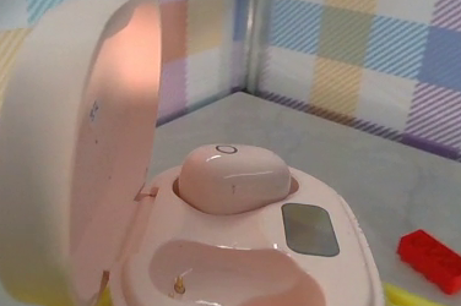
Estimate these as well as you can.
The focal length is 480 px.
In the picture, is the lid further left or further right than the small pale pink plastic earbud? Left
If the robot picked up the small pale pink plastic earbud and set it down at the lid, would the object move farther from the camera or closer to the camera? Closer
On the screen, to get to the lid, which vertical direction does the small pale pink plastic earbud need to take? Up
